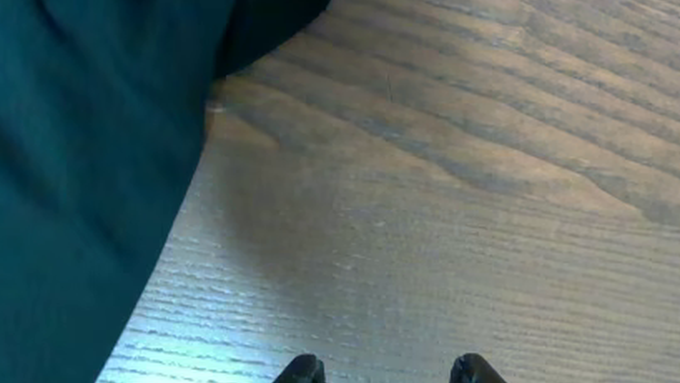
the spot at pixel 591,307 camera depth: 22.2 centimetres
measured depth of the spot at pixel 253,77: 20.5 centimetres
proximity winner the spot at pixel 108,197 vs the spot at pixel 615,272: the spot at pixel 108,197
